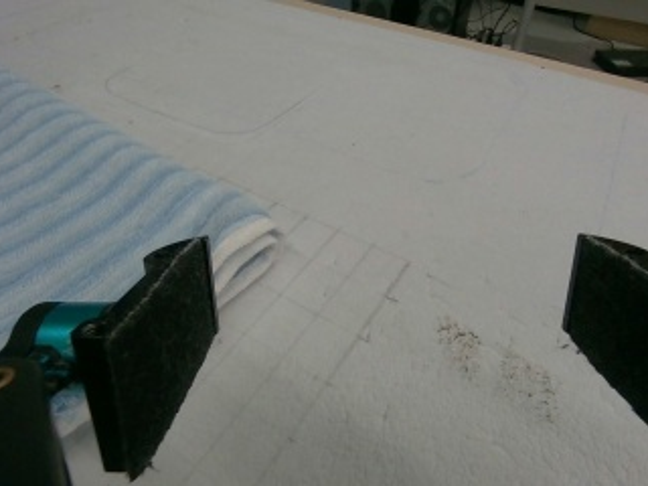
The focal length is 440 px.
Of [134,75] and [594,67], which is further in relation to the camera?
[594,67]

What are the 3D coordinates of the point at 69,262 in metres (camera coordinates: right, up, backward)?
(-0.115, -0.009, -0.204)

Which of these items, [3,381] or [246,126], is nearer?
[3,381]

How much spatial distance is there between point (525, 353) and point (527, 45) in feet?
7.301

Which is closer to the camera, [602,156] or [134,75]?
[602,156]

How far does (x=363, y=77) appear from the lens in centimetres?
34.1

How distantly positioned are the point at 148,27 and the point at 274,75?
16.0cm

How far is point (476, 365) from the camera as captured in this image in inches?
6.57

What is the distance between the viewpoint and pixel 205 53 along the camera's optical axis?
375mm

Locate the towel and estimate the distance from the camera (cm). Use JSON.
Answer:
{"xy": [47, 221], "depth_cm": 22.3}

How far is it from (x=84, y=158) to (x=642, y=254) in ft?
0.854

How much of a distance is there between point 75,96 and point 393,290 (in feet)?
0.898

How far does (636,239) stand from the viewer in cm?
21.5

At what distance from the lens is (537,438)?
0.483 ft

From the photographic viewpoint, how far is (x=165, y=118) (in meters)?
0.298

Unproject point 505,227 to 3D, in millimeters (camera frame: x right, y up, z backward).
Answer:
(93, 8, -222)

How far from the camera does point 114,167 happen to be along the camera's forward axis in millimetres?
240

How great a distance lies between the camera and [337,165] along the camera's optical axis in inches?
10.28
